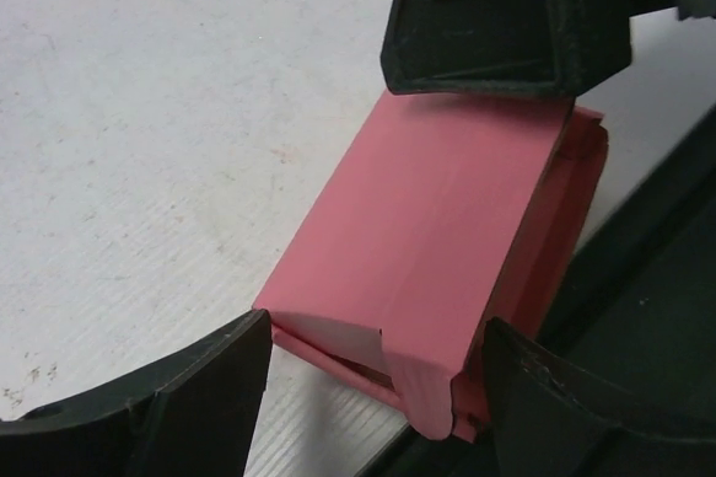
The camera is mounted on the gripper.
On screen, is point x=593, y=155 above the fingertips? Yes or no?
yes
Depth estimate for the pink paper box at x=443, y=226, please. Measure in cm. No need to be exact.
13
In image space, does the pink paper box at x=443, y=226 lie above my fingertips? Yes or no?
yes
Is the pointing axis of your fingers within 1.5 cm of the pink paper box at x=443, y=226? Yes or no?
no
